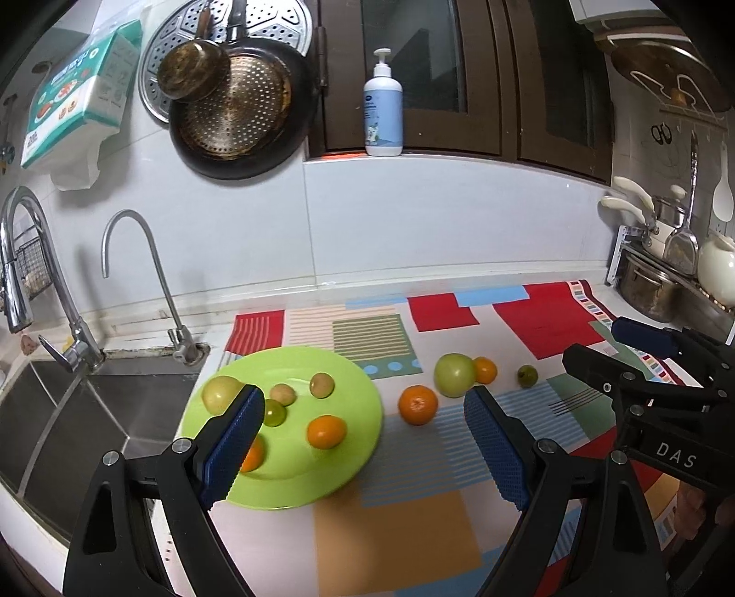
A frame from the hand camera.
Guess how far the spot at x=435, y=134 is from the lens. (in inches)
16.8 in
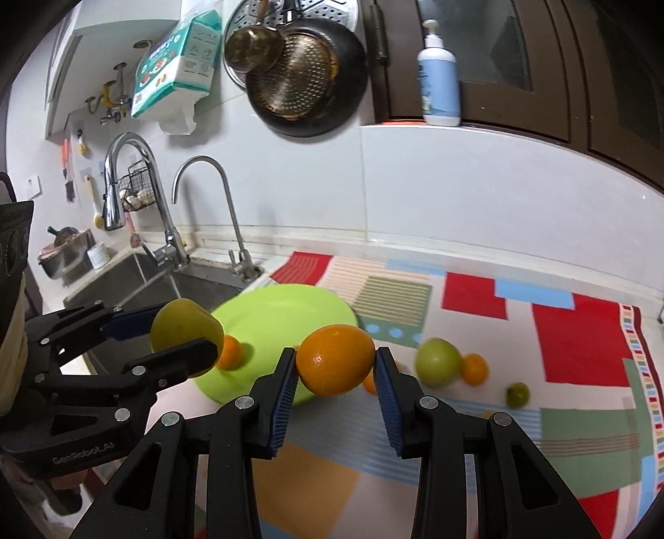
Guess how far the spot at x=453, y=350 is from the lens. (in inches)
8.9 in
